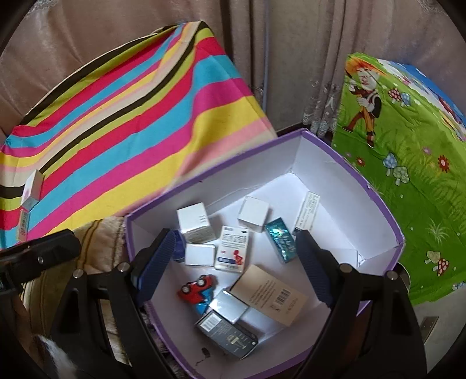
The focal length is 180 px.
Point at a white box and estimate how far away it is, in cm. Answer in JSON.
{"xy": [253, 212], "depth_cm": 26.9}
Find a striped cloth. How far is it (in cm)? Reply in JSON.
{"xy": [164, 107], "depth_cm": 31.4}
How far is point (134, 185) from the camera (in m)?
0.229
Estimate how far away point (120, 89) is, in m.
0.431
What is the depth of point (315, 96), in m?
0.848
